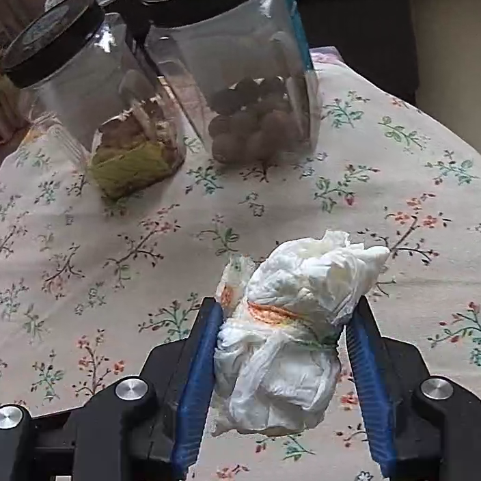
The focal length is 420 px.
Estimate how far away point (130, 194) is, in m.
0.366
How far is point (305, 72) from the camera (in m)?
0.315
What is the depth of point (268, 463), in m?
0.210
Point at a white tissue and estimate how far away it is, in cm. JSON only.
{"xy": [277, 363], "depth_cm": 9.9}
